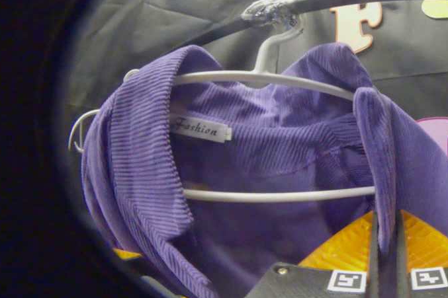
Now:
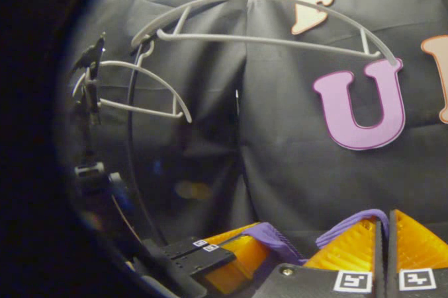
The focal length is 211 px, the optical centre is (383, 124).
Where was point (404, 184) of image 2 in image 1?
hidden
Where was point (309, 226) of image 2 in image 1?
hidden
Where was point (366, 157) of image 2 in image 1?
hidden
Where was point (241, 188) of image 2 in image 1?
hidden
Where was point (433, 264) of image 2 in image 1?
on the gripper
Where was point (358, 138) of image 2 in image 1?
hidden
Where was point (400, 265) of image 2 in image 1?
on the gripper
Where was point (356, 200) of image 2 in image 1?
hidden
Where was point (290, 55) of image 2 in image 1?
hidden
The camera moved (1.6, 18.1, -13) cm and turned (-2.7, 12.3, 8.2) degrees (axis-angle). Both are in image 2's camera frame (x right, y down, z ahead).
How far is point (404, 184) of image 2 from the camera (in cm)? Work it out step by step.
Match in image 1: hidden, so can't triangulate
Depth ≈ 61.0 cm
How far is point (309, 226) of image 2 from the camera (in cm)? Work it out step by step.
Match in image 1: hidden, so can't triangulate
Depth ≈ 62.1 cm
